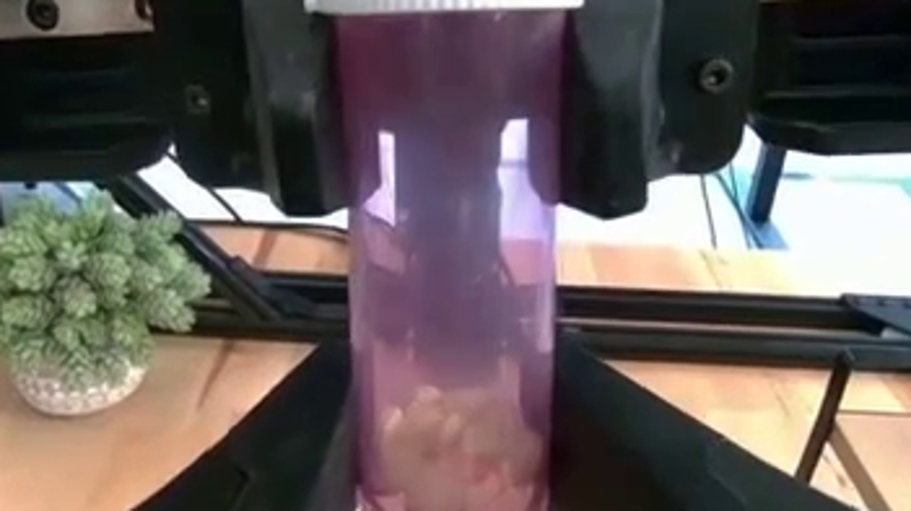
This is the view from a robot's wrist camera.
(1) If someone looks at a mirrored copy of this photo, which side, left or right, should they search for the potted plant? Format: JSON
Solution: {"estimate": "right"}
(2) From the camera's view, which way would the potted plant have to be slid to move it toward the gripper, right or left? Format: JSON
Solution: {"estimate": "right"}
